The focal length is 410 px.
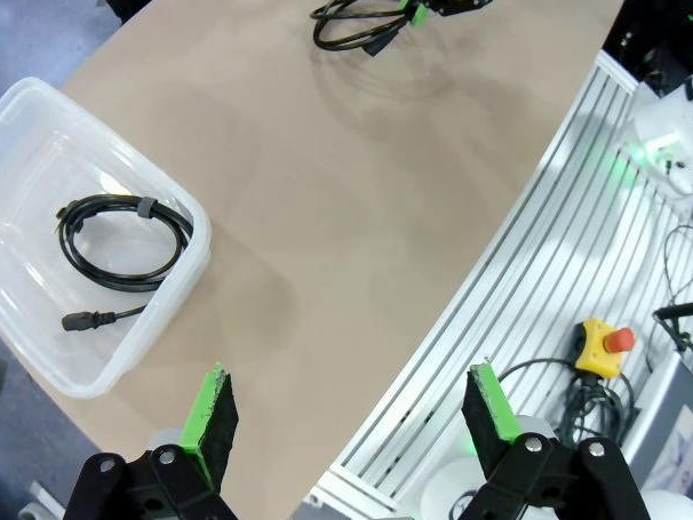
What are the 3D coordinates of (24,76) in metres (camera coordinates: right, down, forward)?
(-1.512, -0.879, 1.389)

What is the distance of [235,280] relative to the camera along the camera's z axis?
1.423ft

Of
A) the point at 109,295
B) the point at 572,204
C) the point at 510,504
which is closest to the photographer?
the point at 510,504

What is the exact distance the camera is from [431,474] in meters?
0.549

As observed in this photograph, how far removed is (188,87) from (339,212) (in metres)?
0.256

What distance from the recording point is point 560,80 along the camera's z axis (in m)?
0.529

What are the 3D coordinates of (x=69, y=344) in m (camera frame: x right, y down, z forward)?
(-0.292, 0.087, 0.363)

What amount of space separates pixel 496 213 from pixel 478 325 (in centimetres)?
19.8

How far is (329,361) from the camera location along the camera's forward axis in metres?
0.427

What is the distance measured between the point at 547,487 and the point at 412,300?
0.359m

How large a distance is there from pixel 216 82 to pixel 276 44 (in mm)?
95

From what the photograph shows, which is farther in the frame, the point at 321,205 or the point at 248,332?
the point at 321,205

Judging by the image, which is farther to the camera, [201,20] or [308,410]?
[201,20]

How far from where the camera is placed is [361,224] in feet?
1.501

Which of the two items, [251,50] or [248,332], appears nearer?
[248,332]

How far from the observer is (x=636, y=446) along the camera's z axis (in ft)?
1.703

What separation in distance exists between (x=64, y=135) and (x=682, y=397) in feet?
3.462

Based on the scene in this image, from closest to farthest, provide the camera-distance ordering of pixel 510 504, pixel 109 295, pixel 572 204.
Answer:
pixel 510 504 < pixel 109 295 < pixel 572 204

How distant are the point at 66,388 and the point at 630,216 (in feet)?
2.919

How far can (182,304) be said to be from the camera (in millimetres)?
424

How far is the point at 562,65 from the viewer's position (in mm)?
536

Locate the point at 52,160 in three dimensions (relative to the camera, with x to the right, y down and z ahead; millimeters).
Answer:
(-378, -130, 430)

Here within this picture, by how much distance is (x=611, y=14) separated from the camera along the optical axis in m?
0.585
